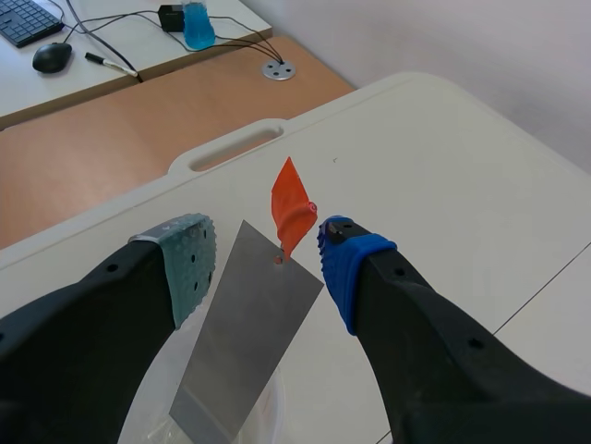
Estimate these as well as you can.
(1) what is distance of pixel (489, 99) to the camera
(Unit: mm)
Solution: approx. 549 millimeters
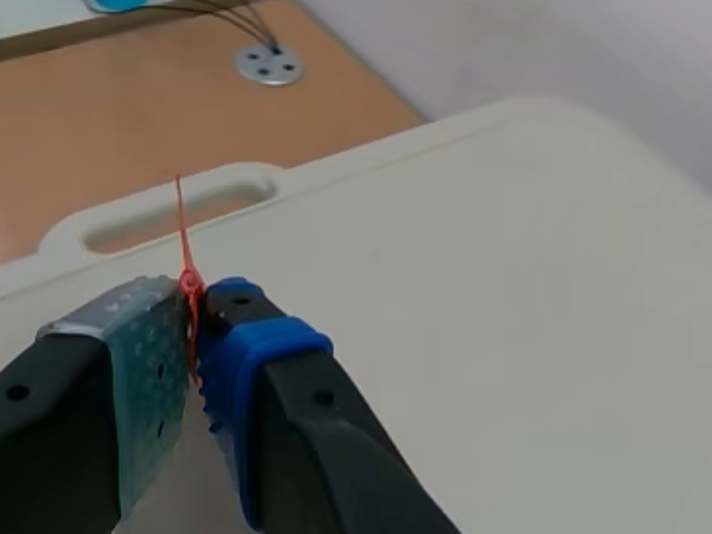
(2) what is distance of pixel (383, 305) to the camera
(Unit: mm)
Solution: approx. 359 millimeters
